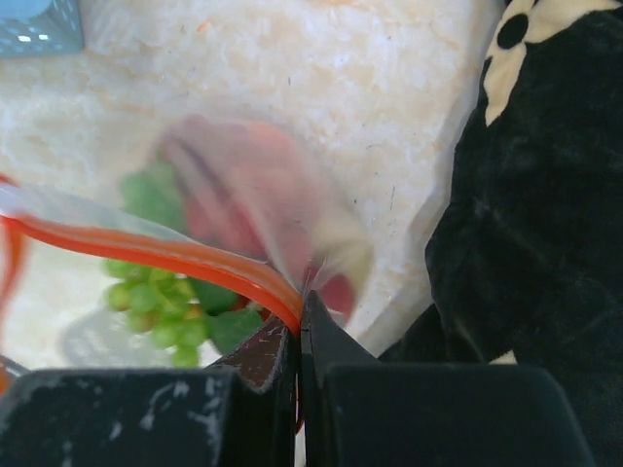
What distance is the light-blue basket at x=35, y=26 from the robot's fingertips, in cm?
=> Roughly 27.2 cm.
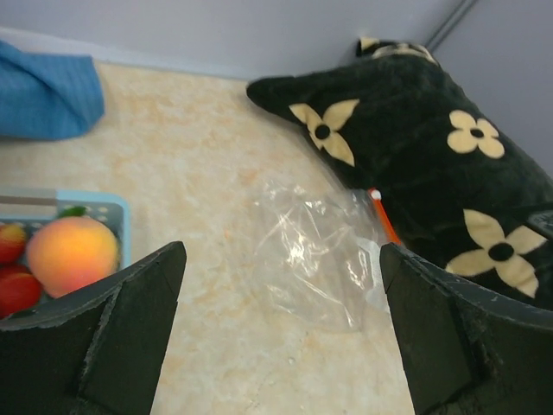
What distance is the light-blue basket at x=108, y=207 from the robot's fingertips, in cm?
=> Roughly 26.2 cm.
